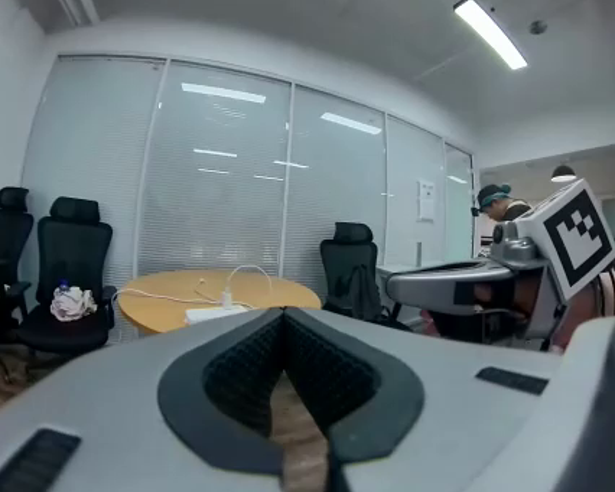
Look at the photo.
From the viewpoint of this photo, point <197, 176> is 137.6 centimetres away.
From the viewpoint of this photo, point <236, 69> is 133.3 centimetres away.
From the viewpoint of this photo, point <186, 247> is 142.1 centimetres away.
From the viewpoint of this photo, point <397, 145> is 211.9 centimetres away.
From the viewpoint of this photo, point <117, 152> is 110.6 centimetres away.
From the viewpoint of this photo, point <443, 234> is 260.6 centimetres away.
